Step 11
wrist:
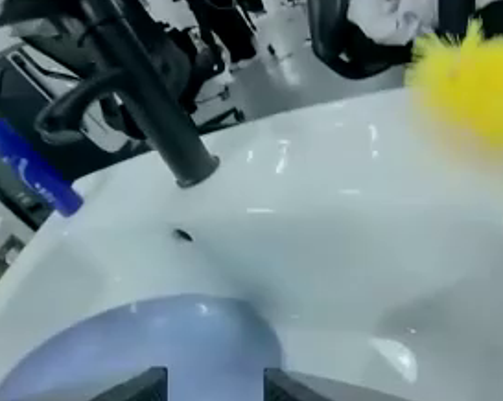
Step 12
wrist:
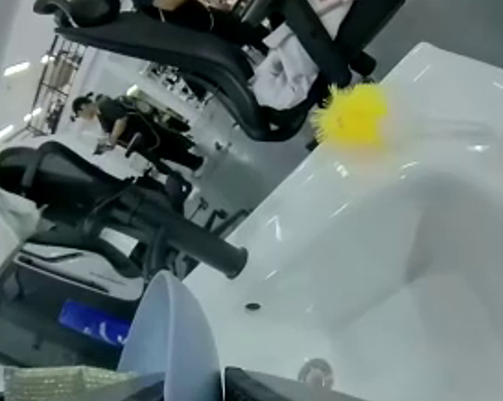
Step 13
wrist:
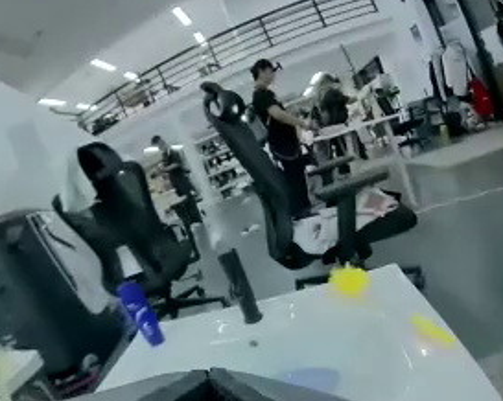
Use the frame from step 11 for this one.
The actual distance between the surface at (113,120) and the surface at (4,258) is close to 69.5 cm.
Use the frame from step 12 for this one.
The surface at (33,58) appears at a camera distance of 433.5 cm.
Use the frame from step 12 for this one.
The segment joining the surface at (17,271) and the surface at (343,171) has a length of 155.1 cm.
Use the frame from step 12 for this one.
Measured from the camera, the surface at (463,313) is 22.5 cm away.
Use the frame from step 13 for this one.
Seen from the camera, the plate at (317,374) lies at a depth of 40.8 cm.
